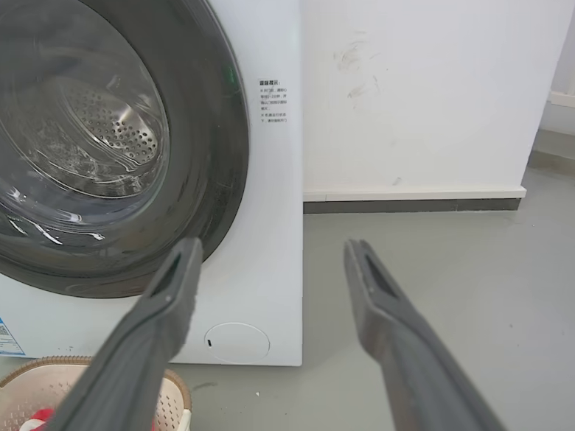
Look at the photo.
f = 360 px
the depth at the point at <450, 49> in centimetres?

The point at <450, 49> lies at roughly 94.4 cm from the camera.

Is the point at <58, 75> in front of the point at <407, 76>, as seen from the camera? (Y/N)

Y.

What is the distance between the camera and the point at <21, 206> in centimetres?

The point at <21, 206> lies at roughly 50.3 cm from the camera.

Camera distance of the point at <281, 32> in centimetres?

The distance from the camera to the point at <281, 32> is 37.7 cm.

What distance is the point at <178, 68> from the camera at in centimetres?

The range from the camera to the point at <178, 68> is 36.8 cm.

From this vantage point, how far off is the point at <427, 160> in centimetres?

From the viewpoint of this photo, the point at <427, 160> is 108.5 cm away.

